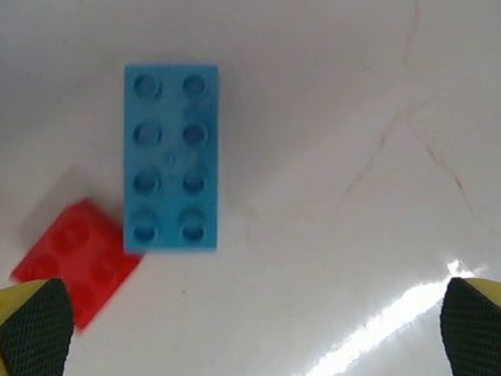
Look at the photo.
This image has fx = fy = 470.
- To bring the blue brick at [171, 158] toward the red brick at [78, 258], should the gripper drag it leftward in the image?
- Yes.
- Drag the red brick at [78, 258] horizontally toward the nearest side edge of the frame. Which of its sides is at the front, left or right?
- Left.
